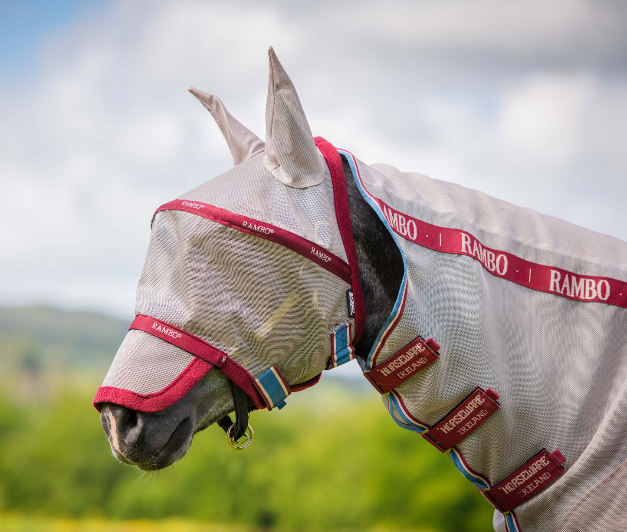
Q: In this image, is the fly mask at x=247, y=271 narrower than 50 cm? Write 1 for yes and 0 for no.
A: 1
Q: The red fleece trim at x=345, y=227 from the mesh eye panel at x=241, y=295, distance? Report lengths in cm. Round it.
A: 21
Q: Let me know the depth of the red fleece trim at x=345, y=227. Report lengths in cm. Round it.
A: 121
